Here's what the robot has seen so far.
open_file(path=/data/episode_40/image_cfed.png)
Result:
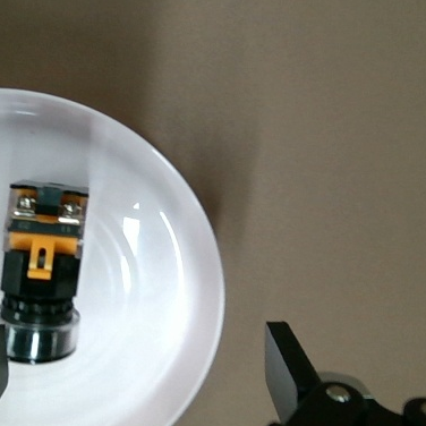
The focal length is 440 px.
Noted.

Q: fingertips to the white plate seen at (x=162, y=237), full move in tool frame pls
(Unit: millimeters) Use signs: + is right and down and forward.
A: +10, -26, +37
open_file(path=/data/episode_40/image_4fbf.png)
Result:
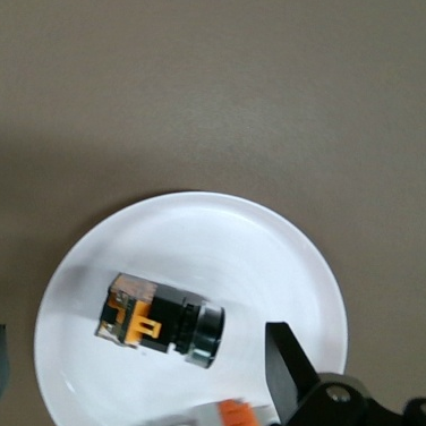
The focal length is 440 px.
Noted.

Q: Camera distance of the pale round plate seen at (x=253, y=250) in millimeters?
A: 267
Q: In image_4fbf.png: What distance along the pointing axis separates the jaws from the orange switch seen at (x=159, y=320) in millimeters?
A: 69
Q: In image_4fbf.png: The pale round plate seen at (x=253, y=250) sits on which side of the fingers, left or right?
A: right
